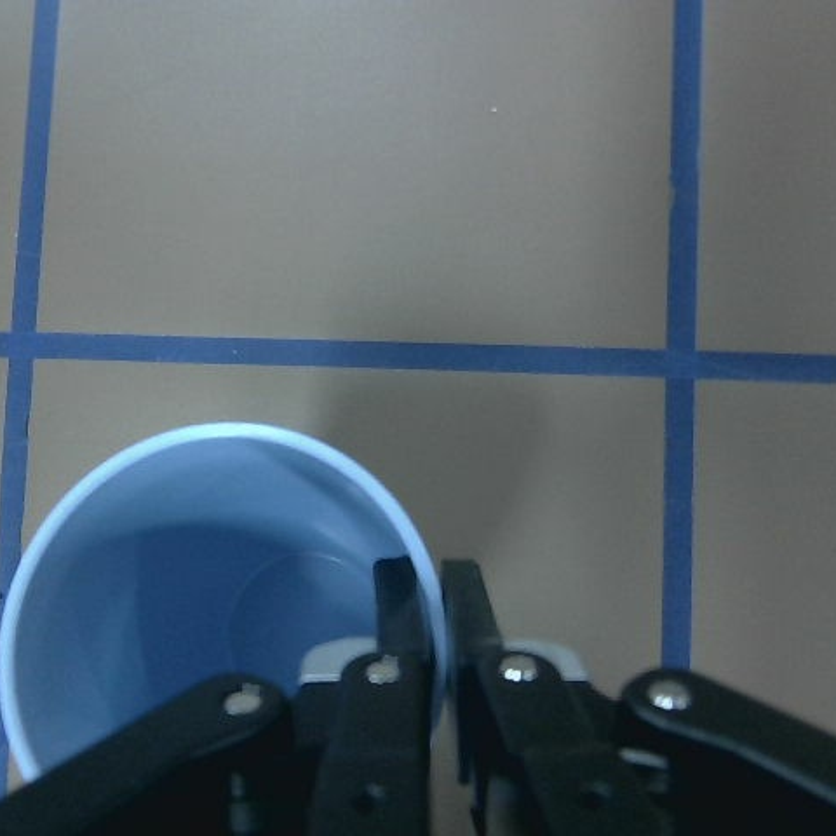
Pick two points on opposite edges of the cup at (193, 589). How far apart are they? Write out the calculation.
Actual size: about 8.0 cm
Edges: (3, 619), (428, 553)
Size in pixels = sqrt((428 - 3)^2 + (619 - 553)^2) = 430 px
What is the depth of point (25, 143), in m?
0.31
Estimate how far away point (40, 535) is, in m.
0.16
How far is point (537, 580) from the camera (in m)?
0.28
